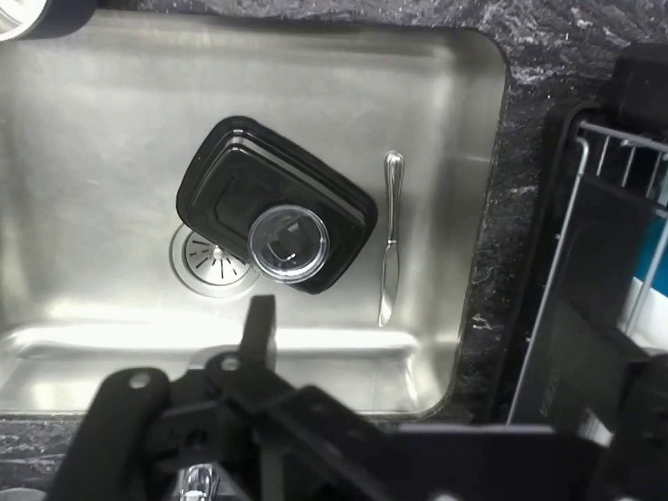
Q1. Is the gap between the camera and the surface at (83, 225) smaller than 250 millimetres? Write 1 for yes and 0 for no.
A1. 0

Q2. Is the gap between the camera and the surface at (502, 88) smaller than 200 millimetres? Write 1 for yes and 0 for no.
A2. 0

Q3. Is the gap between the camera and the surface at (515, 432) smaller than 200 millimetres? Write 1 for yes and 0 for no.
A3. 1

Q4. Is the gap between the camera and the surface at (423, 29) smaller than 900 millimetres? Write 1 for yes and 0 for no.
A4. 1

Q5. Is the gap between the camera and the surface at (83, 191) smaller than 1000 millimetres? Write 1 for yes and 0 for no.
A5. 1

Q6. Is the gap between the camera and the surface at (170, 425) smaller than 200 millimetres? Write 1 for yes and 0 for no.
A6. 1

